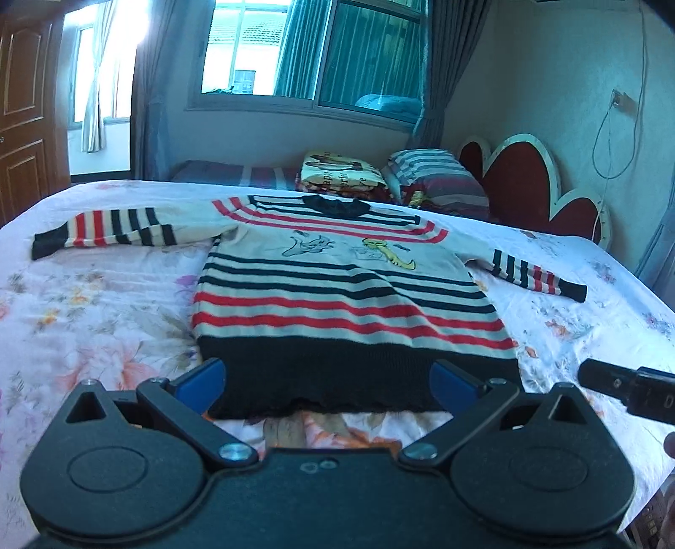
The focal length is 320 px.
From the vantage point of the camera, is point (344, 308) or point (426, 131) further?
point (426, 131)

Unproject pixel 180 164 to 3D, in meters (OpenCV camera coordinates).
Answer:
(-1.020, -0.837, 1.858)

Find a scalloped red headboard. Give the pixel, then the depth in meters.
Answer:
(536,186), 1.454 meters

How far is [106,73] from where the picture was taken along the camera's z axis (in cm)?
231.5

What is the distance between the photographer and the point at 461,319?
43.3 cm

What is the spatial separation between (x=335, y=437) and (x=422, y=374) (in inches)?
5.28

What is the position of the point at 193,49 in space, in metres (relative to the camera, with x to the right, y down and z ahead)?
(-0.901, -1.566, 1.478)

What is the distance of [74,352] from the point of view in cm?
24.8

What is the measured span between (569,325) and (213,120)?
2.167 meters

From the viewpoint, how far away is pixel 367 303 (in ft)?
1.409

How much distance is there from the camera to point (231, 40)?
5.574ft

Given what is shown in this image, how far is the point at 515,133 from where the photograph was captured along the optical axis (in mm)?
1651

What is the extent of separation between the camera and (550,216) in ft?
4.506

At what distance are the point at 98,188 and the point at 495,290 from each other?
943 millimetres

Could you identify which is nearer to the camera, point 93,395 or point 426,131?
point 93,395

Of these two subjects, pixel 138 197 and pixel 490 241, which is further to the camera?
pixel 490 241

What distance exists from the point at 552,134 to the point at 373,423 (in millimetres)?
1963

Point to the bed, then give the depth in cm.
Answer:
[97,304], 31.7 cm

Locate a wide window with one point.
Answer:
[312,63]

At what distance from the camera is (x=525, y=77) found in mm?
1436
